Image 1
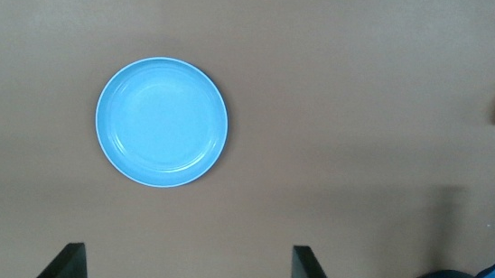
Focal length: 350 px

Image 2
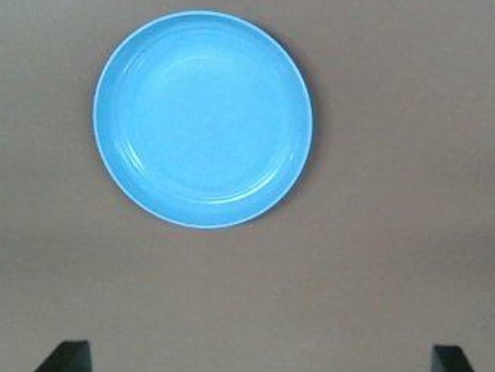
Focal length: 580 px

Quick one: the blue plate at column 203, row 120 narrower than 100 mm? no
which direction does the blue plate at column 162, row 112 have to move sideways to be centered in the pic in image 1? right
